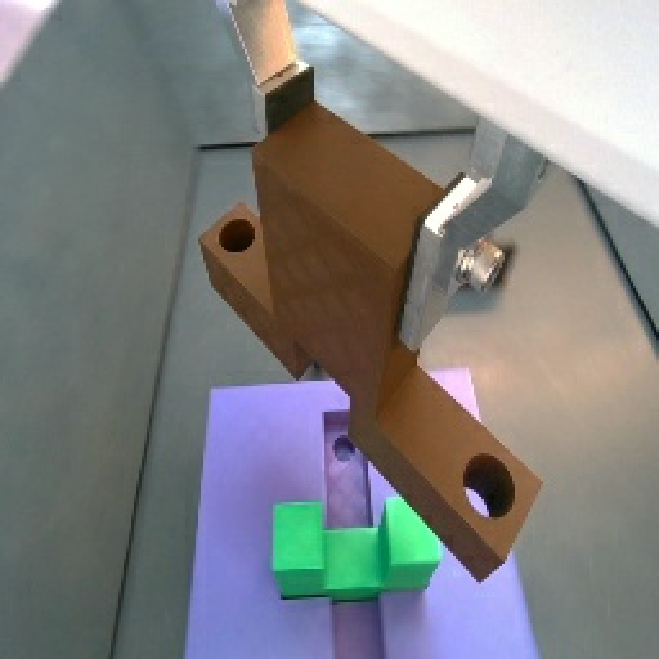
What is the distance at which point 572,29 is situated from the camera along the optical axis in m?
0.06

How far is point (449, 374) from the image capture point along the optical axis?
356 millimetres

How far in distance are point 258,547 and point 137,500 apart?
144mm

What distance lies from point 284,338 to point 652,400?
40.0cm

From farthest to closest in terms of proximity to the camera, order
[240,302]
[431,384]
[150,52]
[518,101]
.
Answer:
[150,52] > [240,302] > [431,384] > [518,101]

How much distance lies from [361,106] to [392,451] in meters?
0.51

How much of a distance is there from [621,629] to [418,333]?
31.5 centimetres

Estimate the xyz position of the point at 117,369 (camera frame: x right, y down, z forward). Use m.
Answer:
(-0.198, 0.027, 0.389)

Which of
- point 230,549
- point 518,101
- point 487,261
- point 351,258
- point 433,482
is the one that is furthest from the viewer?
point 230,549

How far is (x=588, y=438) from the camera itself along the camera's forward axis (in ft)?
1.25

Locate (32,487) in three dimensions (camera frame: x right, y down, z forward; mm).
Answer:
(-220, 89, 303)

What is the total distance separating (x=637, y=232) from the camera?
475mm

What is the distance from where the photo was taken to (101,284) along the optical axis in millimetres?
406

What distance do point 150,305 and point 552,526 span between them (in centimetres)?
42.8

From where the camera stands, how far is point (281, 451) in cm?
32.9

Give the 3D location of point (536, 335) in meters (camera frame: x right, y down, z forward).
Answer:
(0.235, 0.003, 0.438)

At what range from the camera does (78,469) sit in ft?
1.09

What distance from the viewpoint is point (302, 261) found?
15.6 centimetres

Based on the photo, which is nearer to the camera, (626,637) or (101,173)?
(626,637)

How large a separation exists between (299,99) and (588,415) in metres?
0.38

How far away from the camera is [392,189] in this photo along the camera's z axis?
0.13 metres

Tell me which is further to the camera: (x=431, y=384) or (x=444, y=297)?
(x=431, y=384)
